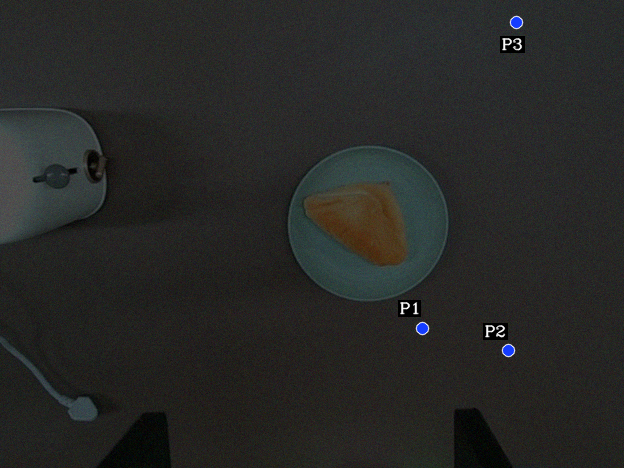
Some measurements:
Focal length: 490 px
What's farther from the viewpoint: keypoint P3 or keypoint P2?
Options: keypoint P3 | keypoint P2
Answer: keypoint P2
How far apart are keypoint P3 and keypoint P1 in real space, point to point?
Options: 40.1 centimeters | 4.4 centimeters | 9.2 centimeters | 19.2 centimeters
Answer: 40.1 centimeters
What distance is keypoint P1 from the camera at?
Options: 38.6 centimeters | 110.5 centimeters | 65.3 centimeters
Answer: 65.3 centimeters
